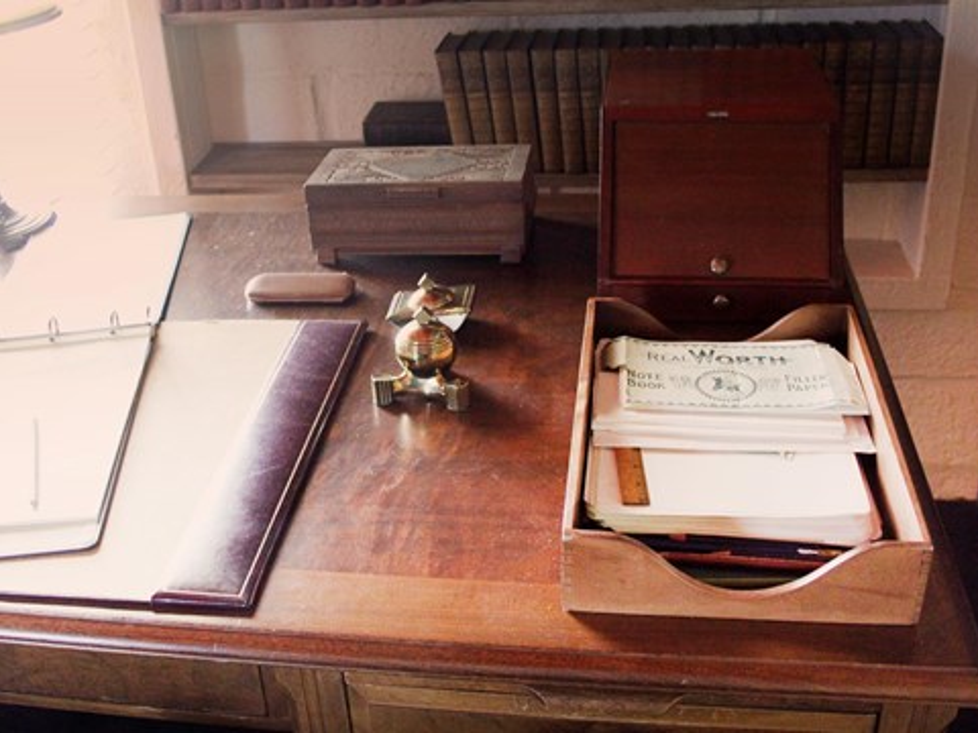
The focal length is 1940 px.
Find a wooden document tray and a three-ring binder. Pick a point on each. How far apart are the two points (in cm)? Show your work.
Wooden document tray: pixel (801, 599), depth ≈ 138.3 cm
Three-ring binder: pixel (13, 450), depth ≈ 165.4 cm
Difference in the image plane ≈ 62.1 cm
Depth difference = 165.4 − 138.3 = 27.1 cm
Total distance = √(difference in the image plane² + depth difference²) = √(62.1² + 27.1²) = 67.8 cm
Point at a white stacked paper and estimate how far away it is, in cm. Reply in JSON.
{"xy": [738, 495], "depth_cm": 146.9}
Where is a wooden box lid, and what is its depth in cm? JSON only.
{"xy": [718, 86], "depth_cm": 183.3}
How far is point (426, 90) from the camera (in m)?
2.531
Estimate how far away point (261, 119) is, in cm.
261.1
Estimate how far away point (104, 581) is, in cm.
147.3
